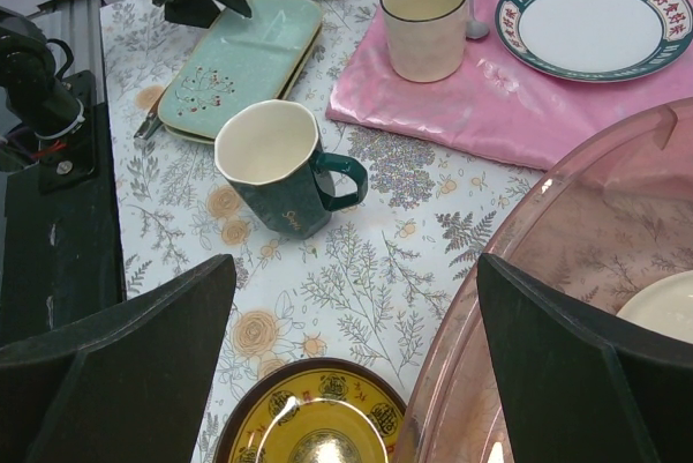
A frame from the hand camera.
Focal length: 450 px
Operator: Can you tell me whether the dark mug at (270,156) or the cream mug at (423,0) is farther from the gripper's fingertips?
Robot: cream mug
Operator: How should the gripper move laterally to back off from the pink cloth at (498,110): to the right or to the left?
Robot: left
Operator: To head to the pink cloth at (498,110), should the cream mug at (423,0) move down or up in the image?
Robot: down
